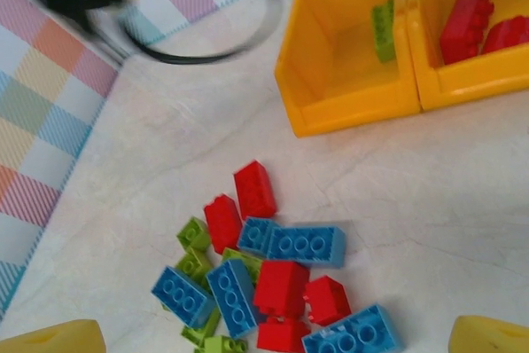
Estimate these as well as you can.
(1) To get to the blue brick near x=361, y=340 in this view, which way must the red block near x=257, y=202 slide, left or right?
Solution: right
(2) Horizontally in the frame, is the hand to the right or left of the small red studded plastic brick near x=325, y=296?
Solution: left
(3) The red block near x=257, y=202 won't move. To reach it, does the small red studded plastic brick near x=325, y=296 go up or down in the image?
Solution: up
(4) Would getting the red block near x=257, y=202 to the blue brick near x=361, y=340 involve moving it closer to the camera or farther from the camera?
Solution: closer
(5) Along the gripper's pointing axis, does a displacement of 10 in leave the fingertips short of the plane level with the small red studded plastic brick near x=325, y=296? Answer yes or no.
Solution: no
